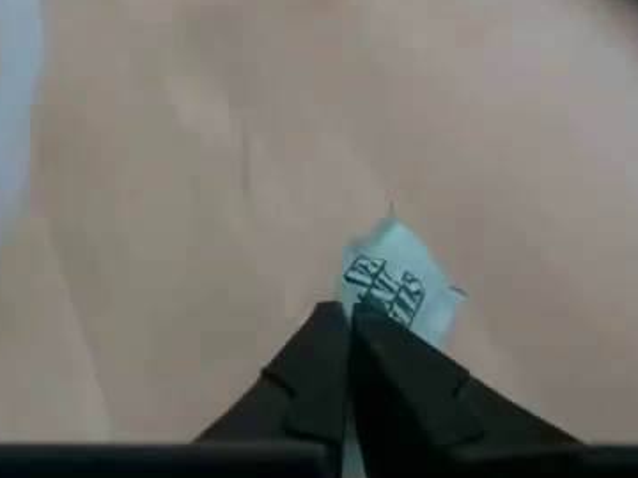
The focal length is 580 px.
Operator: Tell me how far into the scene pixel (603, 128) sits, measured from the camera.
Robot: 21.7 centimetres
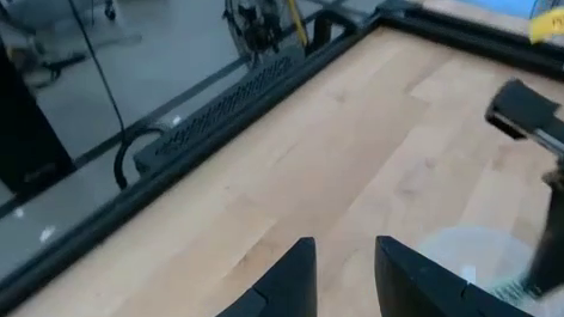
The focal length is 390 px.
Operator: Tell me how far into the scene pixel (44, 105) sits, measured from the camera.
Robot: 208.1 centimetres
